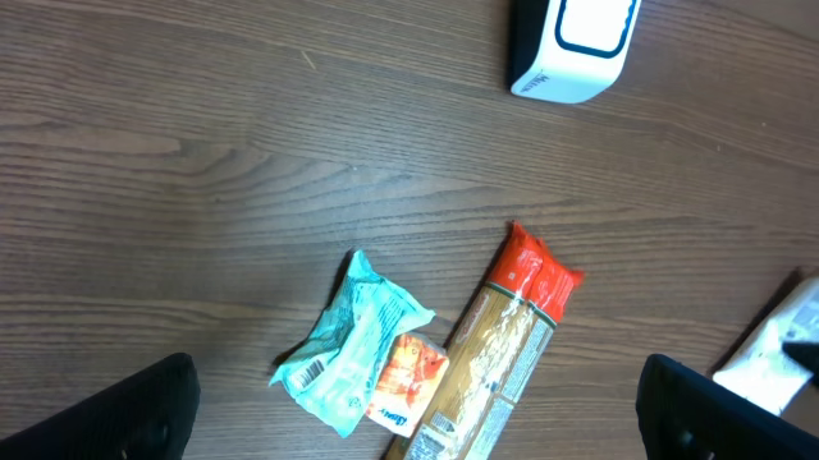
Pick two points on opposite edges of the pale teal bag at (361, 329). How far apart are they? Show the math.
True size: about 12.1 cm
Edge pixels: (306, 409), (394, 284)
Size in the image = sqrt((394 - 306)^2 + (409 - 284)^2) = 153 px
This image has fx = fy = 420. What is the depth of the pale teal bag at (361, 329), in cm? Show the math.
Depth = focal length * true size / size in the image = 420 * 12.1 / 153 = 33.2 cm
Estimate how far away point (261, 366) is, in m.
0.335
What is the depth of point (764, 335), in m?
0.467
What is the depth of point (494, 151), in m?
0.400
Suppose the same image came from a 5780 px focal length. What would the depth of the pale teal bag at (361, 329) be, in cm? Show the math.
Depth = focal length * true size / size in the image = 5780 * 12.1 / 153 = 457.1 cm
